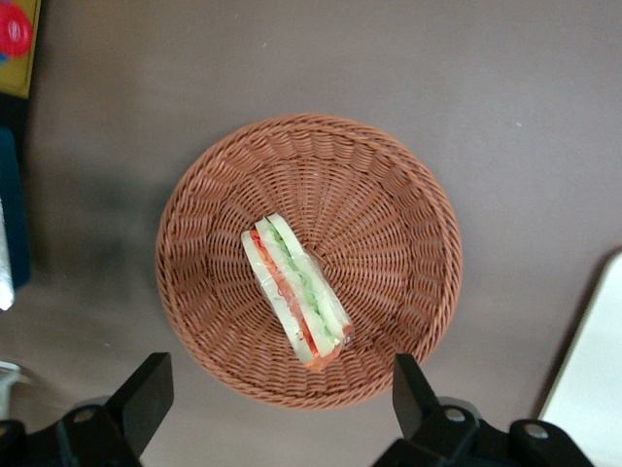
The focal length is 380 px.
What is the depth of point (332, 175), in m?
0.384
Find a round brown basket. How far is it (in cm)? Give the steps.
Location: (362, 203)
Edge pixels: (156, 261), (461, 261)
Size in pixels = 461 − 156 = 305 px
Real size ≈ 28.9 cm
Distance = focal length × real size ÷ size in pixels = 380 × 28.9 ÷ 305 = 36.0 cm
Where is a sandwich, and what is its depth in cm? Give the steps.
Location: (312, 315)
Edge pixels: (271, 306), (323, 276)
Size in pixels = √((323 − 271)² + (306 − 276)²) = 60 px
Real size ≈ 5.2 cm
Distance = focal length × real size ÷ size in pixels = 380 × 5.2 ÷ 60 = 32.9 cm
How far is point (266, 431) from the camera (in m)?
0.459
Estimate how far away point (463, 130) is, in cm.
38.1
